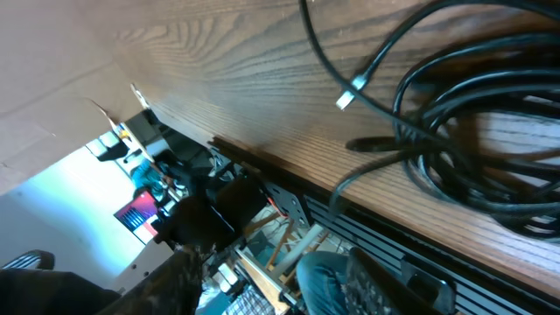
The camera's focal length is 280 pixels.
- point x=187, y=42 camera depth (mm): 359
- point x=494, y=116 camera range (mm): 143
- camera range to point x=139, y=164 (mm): 3502
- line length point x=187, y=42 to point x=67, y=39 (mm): 511
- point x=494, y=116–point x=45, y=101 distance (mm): 857
